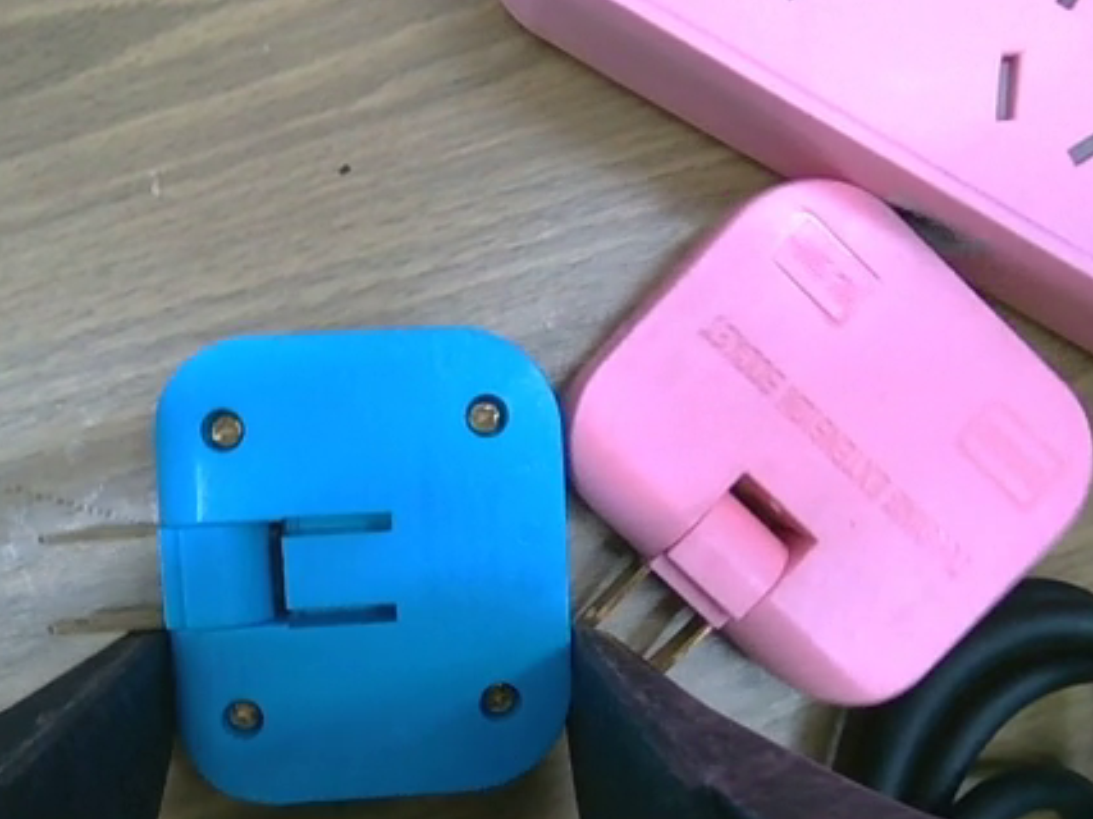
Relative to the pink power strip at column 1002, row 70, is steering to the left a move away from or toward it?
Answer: away from
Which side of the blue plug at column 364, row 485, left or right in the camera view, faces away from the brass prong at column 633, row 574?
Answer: left
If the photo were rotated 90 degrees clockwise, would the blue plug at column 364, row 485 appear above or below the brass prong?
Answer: above
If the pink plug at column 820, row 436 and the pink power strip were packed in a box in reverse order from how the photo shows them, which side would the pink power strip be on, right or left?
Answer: left
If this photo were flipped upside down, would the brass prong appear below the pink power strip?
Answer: no
